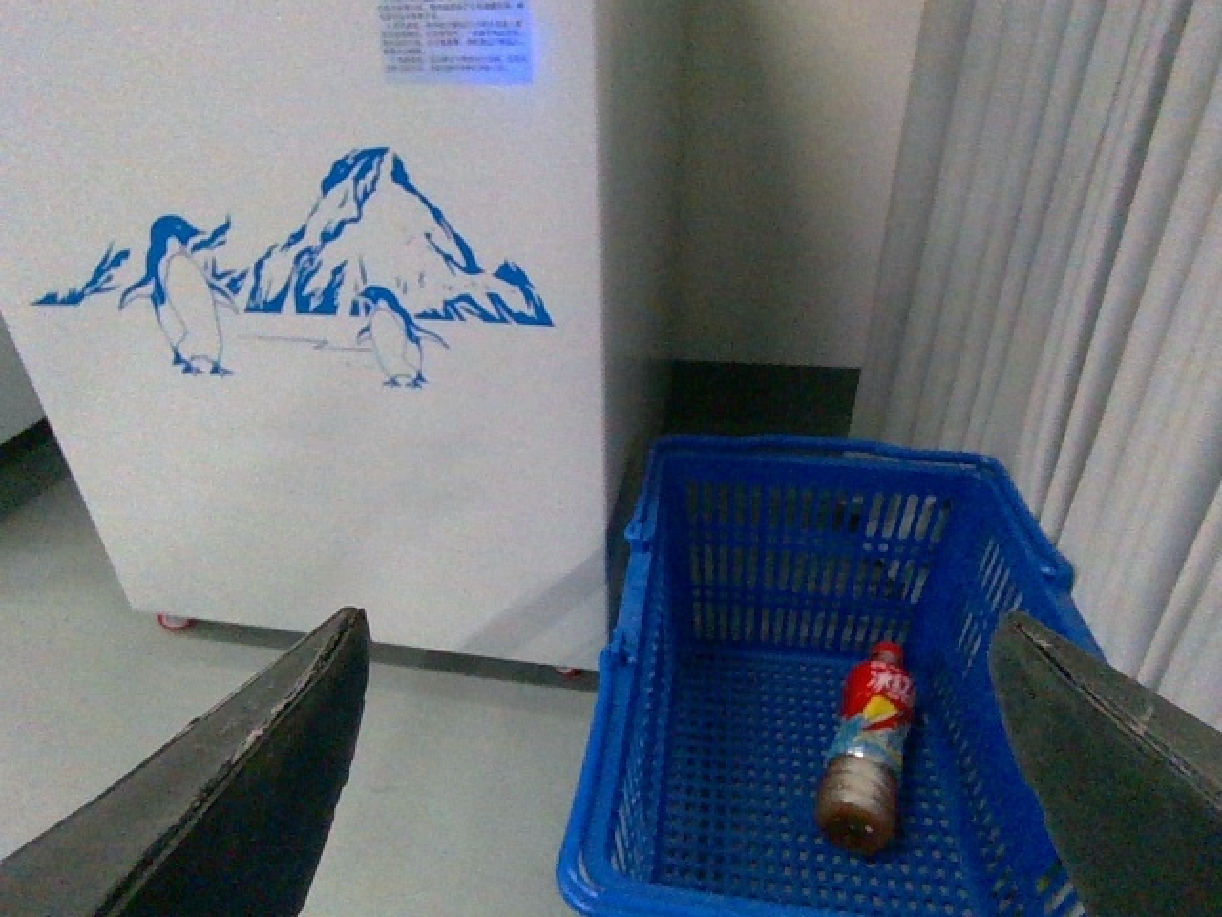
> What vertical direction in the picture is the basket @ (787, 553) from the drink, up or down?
Up
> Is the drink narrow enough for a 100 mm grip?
Yes
